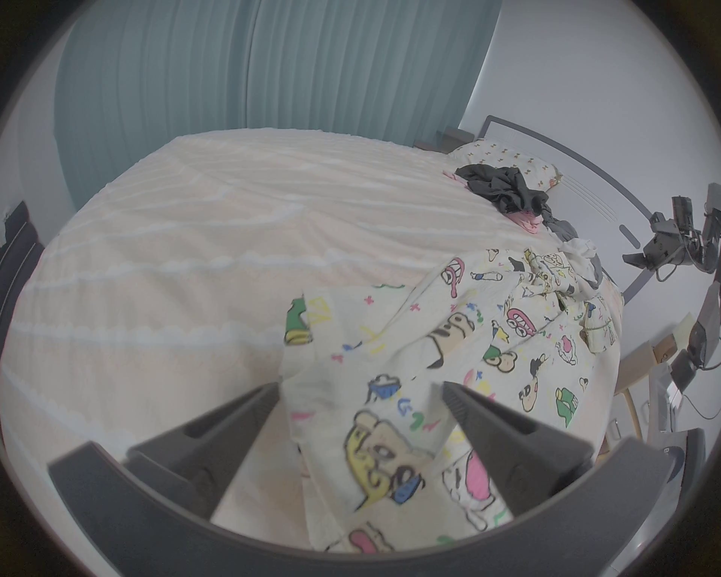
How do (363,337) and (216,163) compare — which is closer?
(363,337)

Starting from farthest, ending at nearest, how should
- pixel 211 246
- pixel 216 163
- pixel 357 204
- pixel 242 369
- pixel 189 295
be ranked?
pixel 216 163 > pixel 357 204 > pixel 211 246 > pixel 189 295 > pixel 242 369

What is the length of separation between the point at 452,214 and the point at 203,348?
1.412ft

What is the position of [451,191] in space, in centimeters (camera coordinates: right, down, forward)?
(26.2, -28.0, 49.1)

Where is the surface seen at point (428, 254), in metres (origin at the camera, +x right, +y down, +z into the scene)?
(0.083, -0.042, 0.227)

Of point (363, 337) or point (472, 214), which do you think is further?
point (472, 214)

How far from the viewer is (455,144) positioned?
1.30m

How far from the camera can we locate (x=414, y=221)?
289 millimetres

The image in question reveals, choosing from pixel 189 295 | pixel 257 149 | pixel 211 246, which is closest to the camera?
pixel 189 295

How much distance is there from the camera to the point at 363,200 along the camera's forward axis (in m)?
0.30

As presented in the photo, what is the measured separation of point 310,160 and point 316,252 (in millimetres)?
372

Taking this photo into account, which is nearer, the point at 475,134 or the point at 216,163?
the point at 216,163

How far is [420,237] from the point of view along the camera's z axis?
0.26m

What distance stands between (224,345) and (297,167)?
382mm

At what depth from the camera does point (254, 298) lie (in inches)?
5.55

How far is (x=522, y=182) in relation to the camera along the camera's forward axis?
49.1 cm

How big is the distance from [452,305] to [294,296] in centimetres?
12.7

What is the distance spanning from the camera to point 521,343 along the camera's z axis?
0.475ft

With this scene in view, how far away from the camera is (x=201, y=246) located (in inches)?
6.38

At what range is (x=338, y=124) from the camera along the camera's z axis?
1102 millimetres

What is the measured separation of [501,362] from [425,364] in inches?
2.78

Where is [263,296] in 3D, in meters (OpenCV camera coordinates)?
(-0.076, 0.007, 0.144)

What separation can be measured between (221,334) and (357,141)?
97.2cm
